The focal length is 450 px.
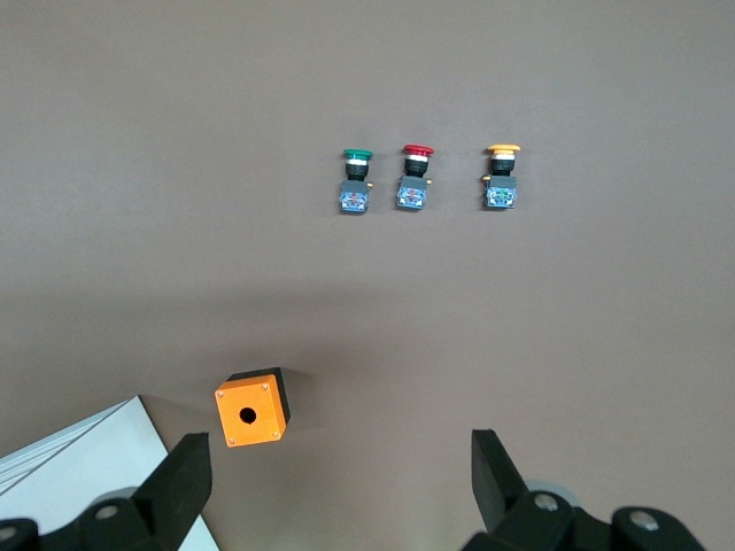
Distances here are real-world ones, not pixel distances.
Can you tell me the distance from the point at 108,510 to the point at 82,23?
675mm

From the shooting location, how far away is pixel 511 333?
601mm

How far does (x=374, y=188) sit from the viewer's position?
58.2 cm

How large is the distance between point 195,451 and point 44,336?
0.637 m

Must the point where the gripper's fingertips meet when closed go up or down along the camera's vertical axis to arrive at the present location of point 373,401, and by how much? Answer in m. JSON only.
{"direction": "down", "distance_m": 0.114}

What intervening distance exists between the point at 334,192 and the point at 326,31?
200 millimetres

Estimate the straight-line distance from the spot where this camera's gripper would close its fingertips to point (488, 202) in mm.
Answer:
450

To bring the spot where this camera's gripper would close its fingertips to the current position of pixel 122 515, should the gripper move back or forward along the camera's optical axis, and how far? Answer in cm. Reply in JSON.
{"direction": "back", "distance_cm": 6.1}

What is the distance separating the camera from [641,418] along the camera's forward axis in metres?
0.611

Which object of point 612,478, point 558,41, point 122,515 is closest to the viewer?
point 122,515

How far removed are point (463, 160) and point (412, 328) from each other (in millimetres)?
232

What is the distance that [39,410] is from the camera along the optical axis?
2.098 feet

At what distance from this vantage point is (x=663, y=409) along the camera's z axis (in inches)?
23.94

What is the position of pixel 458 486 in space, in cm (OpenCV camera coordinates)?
(12.7, 30.1, 63.6)

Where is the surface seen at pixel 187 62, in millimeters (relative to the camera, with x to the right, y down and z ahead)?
(-235, -277, 568)

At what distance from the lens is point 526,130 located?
56.5cm

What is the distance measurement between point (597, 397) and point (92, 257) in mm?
724

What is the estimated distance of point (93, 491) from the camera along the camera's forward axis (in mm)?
491

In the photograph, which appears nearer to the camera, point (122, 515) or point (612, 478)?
point (122, 515)

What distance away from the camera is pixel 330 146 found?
0.576m

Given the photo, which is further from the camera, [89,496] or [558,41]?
[558,41]

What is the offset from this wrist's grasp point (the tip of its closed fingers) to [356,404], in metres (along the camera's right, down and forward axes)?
(-0.009, 0.119, 0.460)

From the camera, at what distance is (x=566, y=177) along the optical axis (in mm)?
571

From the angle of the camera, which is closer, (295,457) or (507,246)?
(507,246)

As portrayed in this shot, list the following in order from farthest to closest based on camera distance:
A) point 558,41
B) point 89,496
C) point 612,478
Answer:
point 612,478 → point 558,41 → point 89,496

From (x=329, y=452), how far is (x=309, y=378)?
115 mm

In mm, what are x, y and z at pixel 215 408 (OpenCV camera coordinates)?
(-221, 186, 631)
